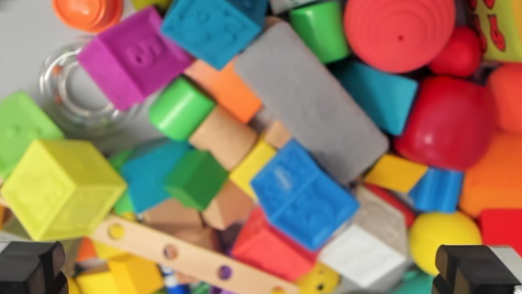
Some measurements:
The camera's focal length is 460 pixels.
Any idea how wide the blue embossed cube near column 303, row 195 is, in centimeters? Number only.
7.4
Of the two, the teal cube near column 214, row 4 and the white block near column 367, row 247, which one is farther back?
white block
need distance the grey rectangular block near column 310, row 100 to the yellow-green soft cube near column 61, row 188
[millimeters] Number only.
189
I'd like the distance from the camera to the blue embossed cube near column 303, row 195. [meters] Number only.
0.331
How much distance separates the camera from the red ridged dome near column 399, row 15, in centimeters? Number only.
32.3
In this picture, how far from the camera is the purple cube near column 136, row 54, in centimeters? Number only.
34.0
